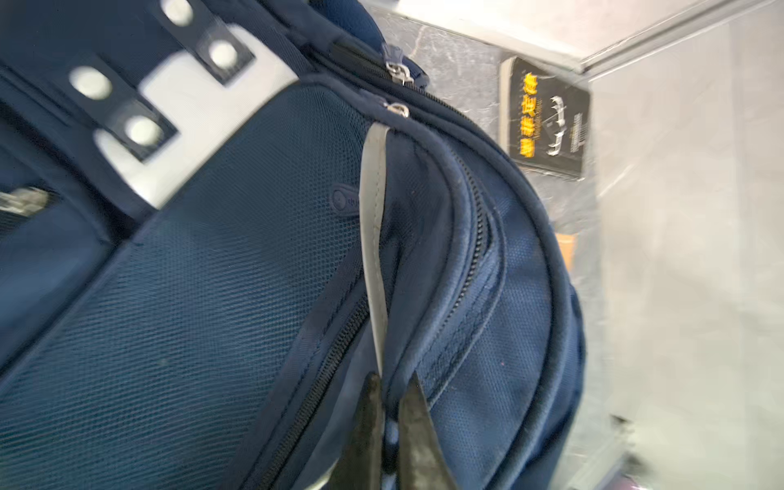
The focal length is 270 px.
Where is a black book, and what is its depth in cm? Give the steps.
Position in the image: (543, 135)
Edge pixels: (534, 169), (547, 72)
Size in pixels = sqrt((547 - 534)**2 + (169 - 72)**2) = 98 px
Actual size ~ 14.8 cm
Distance = focal length * actual size / size in pixels = 270 * 14.8 / 98 = 40.8 cm
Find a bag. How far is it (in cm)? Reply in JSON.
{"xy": [189, 332], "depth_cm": 12.8}
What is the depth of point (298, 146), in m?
0.147
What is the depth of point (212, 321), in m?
0.129
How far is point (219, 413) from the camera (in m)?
0.125
